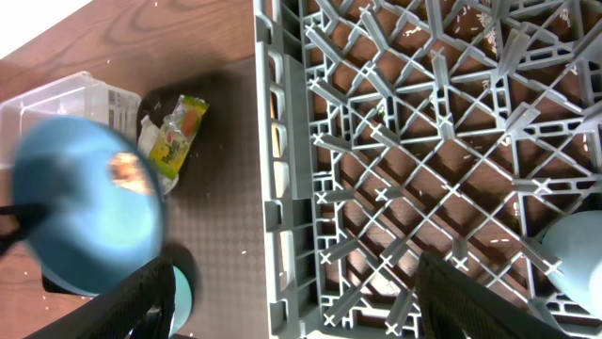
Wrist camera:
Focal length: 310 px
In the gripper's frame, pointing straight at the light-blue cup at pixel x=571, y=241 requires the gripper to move down.
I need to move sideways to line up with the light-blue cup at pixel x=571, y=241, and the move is 0.189 metres right.
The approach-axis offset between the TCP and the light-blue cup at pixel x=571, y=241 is 0.099 metres.
